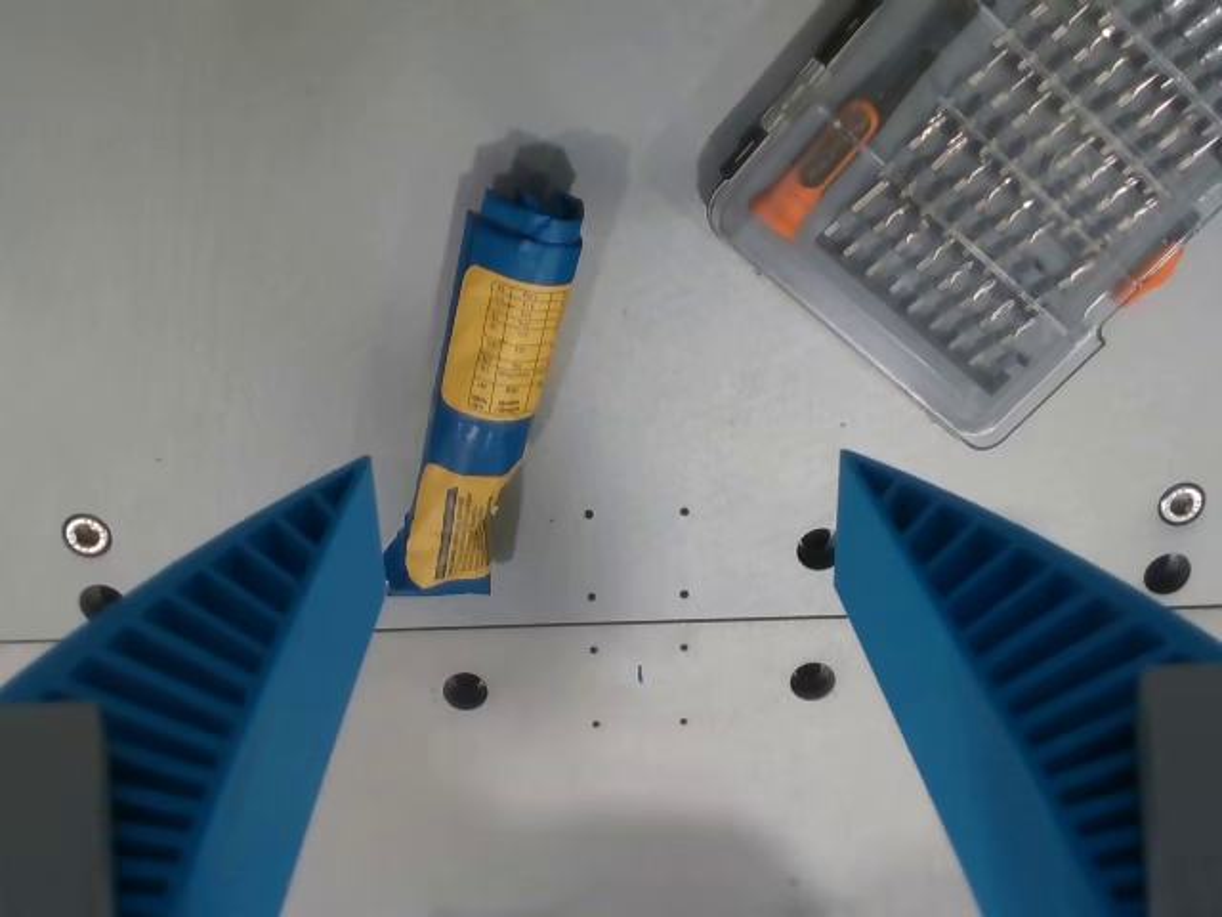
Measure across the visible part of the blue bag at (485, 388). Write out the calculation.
Real span ≈ 14.9 cm
Opposite edges: (436, 592), (537, 180)
Apparent span = √((537 − 436)² + (592 − 180)²) = 424 px
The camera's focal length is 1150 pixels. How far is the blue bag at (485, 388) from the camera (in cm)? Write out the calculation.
Distance from the camera = focal length × real span ÷ apparent span = 1150 × 14.9 ÷ 424 = 40.4 cm
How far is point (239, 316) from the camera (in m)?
0.40
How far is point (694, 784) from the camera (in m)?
0.50
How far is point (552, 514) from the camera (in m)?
0.44
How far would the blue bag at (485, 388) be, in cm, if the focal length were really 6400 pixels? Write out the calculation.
Distance from the camera = focal length × real span ÷ apparent span = 6400 × 14.9 ÷ 424 = 224.9 cm
